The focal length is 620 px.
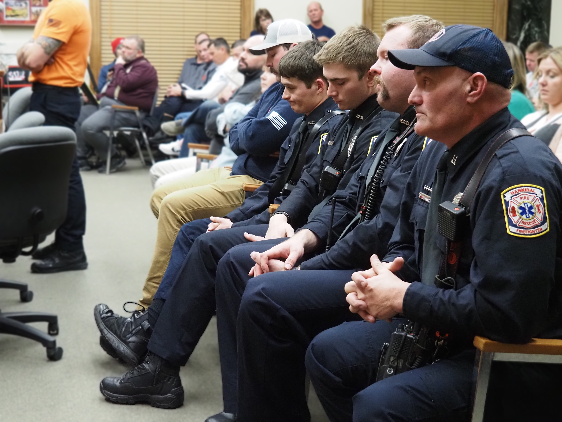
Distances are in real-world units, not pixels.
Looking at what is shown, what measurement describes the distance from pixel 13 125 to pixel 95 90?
4.95 metres

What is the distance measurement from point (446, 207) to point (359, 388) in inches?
19.0

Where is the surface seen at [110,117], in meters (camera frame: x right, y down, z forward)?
(-1.84, -1.01, 6.69)

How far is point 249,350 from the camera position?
163 cm

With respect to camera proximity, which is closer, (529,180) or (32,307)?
(529,180)

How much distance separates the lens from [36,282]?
10.8 feet

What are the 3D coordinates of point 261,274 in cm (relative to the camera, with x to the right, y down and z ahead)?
(-6, 18, 172)

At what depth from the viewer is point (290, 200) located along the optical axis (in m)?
2.19

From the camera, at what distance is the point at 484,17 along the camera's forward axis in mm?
8539

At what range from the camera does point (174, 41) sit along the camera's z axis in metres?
8.27

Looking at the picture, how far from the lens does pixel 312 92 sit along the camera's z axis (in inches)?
93.9

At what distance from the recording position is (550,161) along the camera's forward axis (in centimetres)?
120

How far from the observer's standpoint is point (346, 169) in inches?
80.2

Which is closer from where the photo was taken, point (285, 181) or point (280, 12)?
point (285, 181)

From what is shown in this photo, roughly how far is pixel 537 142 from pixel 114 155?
6.28 meters

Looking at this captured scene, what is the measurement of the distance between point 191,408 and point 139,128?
529 centimetres

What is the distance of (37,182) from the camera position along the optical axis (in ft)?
8.21

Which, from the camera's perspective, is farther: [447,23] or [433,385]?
[447,23]

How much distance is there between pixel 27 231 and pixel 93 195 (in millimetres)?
3173

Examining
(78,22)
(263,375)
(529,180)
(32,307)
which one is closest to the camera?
(529,180)

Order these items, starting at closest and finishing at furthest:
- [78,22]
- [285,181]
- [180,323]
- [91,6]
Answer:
[180,323] → [285,181] → [78,22] → [91,6]

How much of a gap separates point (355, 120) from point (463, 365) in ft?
3.41

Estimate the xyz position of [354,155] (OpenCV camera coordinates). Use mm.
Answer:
(239, -180, 2014)
